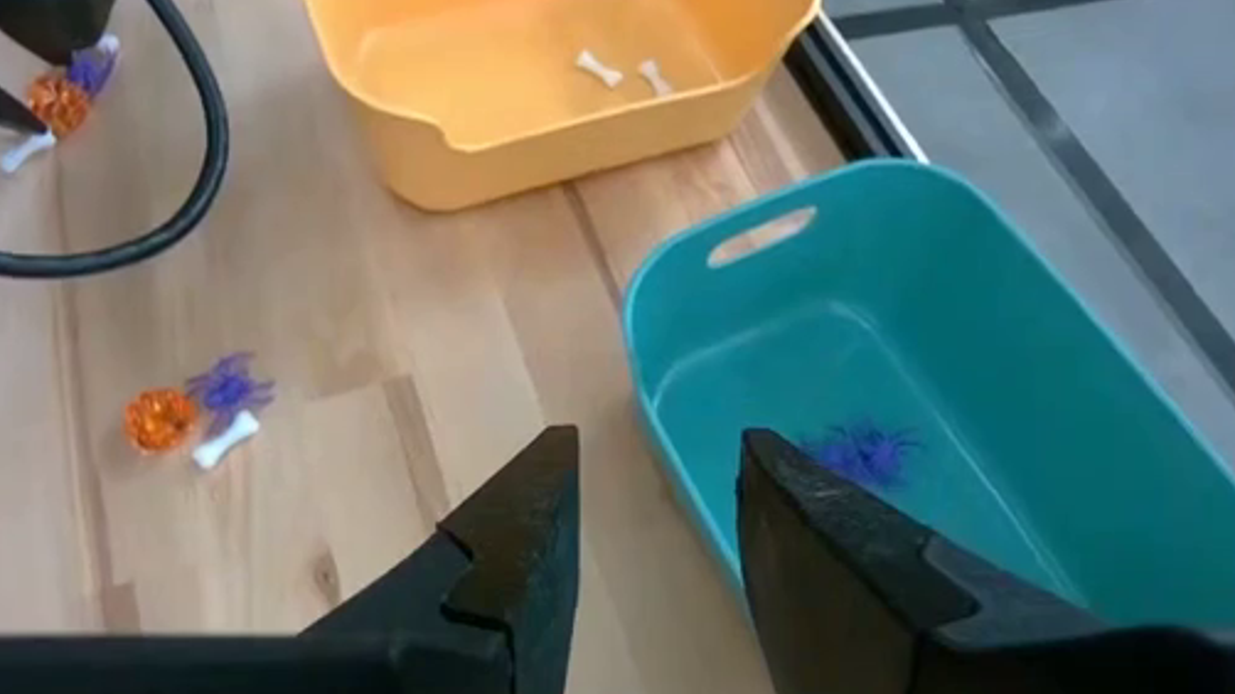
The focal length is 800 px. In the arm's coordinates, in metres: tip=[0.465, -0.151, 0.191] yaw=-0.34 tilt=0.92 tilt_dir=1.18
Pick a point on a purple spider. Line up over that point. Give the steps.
Purple spider: pixel (869, 451)
Going straight down, the gripper lands at: (588, 691)
Error right in the image ≈ 0.109 m
Error up in the image ≈ 0.087 m
Image right, in the arm's axes = (cos(yaw), sin(yaw)) = (cos(-0.34), sin(-0.34)) = (0.943, -0.333)
Image up, in the arm's axes = (-sin(yaw), cos(yaw)) = (0.333, 0.943)
Move = error right · image right + error up · image up = 0.109 · (0.943, -0.333) + 0.087 · (0.333, 0.943) = (0.132, 0.046) m
New position = tip + move = (0.465, -0.151) + (0.132, 0.046) = (0.597, -0.105) m
Distance to move = √(0.132² + 0.046²) = 0.140 m
Lined up before the move (within 0.02 m)? 0.140 ≥ 0.02, so no
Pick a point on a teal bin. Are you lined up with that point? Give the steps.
Teal bin: pixel (972, 414)
Going straight down, the gripper lands at: (588, 691)
Error right in the image ≈ 0.149 m
Error up in the image ≈ 0.100 m
Image right, in the arm's axes = (cos(yaw), sin(yaw)) = (cos(-0.34), sin(-0.34)) = (0.943, -0.333)
Image up, in the arm's axes = (-sin(yaw), cos(yaw)) = (0.333, 0.943)
Move = error right · image right + error up · image up = 0.149 · (0.943, -0.333) + 0.100 · (0.333, 0.943) = (0.174, 0.045) m
New position = tip + move = (0.465, -0.151) + (0.174, 0.045) = (0.639, -0.106) m
Distance to move = √(0.174² + 0.045²) = 0.180 m
Lined up (within 0.02 m)? 0.180 ≥ 0.02, so no
